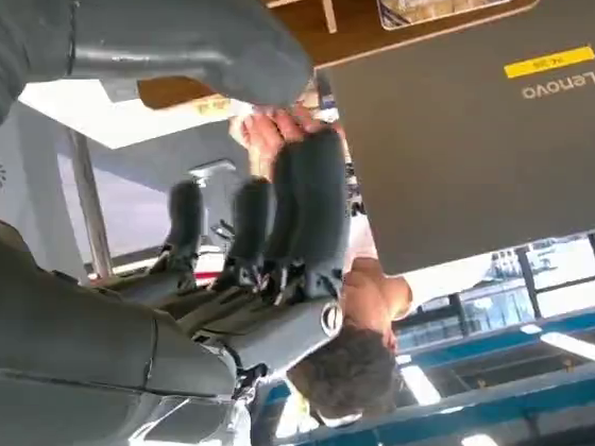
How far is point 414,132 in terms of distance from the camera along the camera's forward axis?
0.373m

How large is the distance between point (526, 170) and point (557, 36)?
0.128m

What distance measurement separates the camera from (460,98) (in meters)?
0.378

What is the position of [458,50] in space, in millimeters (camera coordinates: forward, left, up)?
(392, -139, 149)

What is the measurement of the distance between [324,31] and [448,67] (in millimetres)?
213

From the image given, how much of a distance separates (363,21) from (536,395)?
3809mm

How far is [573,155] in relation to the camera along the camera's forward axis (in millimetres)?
349

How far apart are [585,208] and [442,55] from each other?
17.0 cm

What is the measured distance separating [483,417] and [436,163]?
3561mm

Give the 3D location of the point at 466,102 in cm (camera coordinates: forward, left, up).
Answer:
(37.5, -14.0, 9.9)

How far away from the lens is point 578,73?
36.9 centimetres

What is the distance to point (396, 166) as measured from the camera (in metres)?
0.366

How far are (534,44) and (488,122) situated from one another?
0.086 meters

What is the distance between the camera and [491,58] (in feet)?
1.262

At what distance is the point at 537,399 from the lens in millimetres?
3334

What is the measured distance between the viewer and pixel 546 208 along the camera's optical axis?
13.40 inches

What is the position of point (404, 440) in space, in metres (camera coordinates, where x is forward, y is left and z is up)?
(3.353, -0.784, -1.595)

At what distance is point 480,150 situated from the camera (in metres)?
0.361
